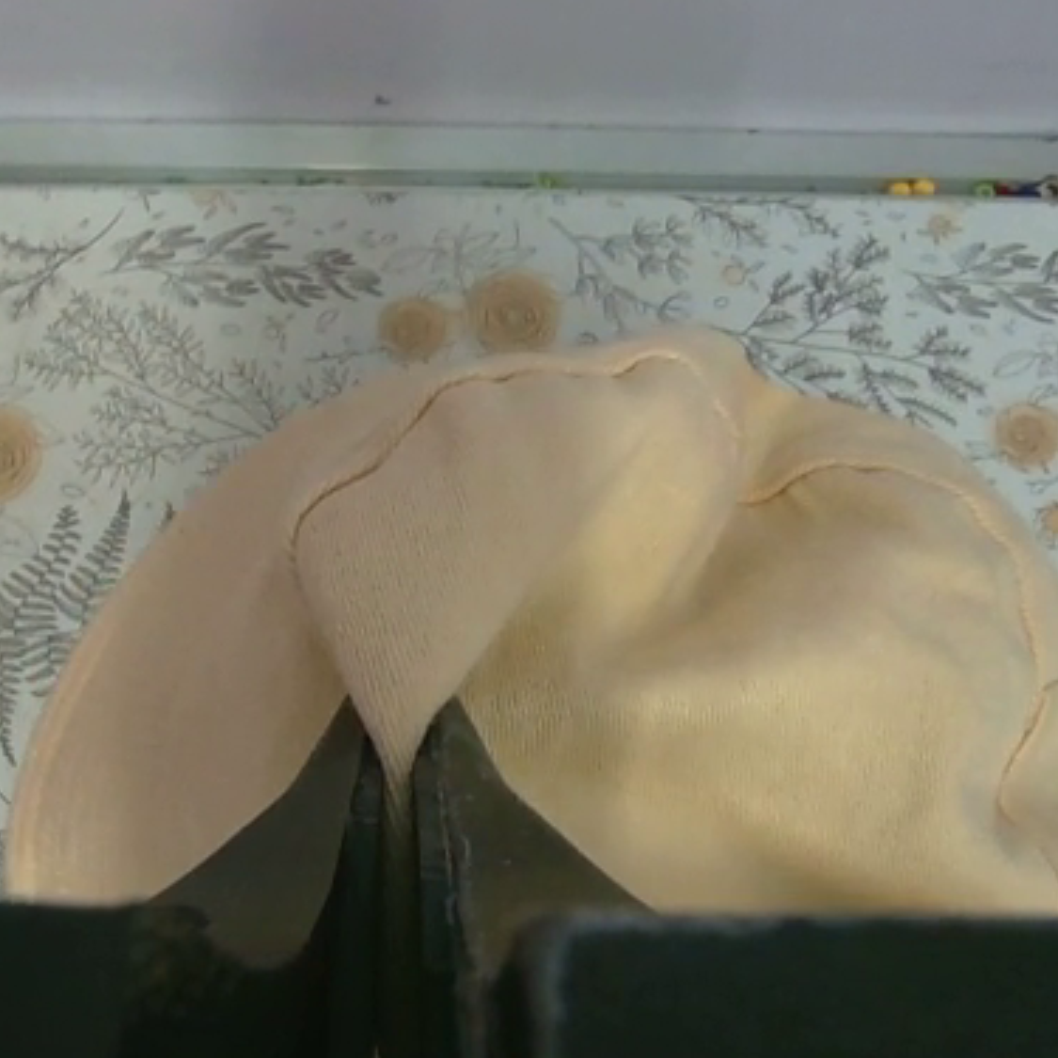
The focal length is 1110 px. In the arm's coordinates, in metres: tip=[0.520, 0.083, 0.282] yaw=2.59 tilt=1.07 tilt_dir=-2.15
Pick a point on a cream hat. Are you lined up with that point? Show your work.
Cream hat: pixel (709, 641)
Spot straight below the gripper: (402, 706)
Error right in the image: about 0.048 m
Error up in the image: about 0.012 m
Image right, in the arm's axes = (cos(yaw), sin(yaw)) = (cos(2.59), sin(2.59)) = (-0.852, 0.524)
Image up, in the arm's axes = (-sin(yaw), cos(yaw)) = (-0.524, -0.852)
Move = error right * image right + error up * image up = 0.048 * (-0.852, 0.524) + 0.012 * (-0.524, -0.852) = (-0.047, 0.015) m
Goal = tip + move = (0.520, 0.083) + (-0.047, 0.015) = (0.473, 0.098) m
Length of the move = sqrt((-0.047)^2 + 0.015^2) = 0.049 m
Lined up (within 0.02 m)? 0.049 >= 0.02, so no
